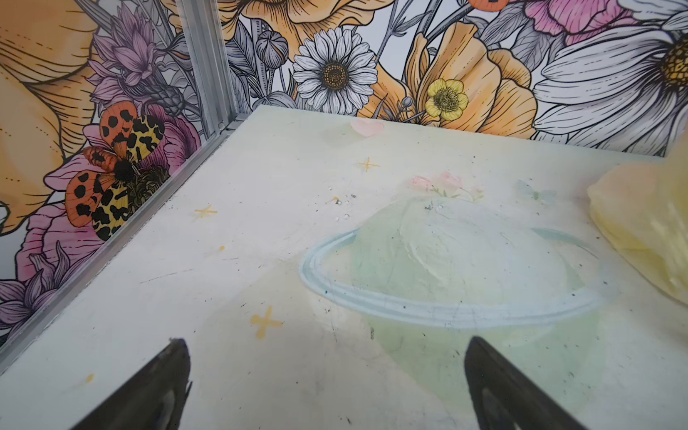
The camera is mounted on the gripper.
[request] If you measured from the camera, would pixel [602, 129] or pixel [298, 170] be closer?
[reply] Going with pixel [298, 170].
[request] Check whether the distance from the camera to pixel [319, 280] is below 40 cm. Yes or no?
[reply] yes
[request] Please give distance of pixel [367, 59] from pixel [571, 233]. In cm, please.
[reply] They're about 31.3 cm apart.
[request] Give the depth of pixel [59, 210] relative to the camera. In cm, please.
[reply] Looks like 25.1 cm.
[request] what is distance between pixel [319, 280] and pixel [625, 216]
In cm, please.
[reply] Somewhere around 28.4 cm.
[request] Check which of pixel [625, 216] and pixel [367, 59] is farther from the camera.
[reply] Pixel [367, 59].
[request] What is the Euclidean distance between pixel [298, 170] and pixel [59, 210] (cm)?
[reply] Close to 23.5 cm.
